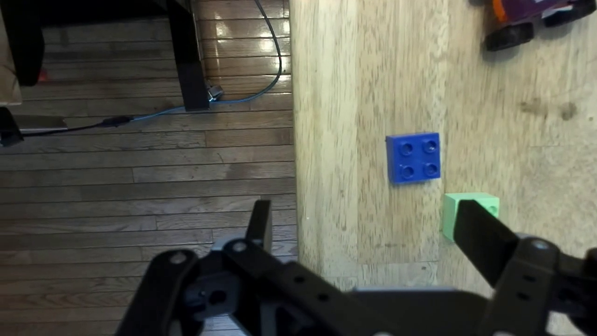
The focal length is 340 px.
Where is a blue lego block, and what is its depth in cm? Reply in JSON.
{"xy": [413, 148], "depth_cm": 23.1}
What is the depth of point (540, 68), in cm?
24.4
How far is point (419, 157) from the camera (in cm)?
23.5
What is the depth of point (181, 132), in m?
1.165
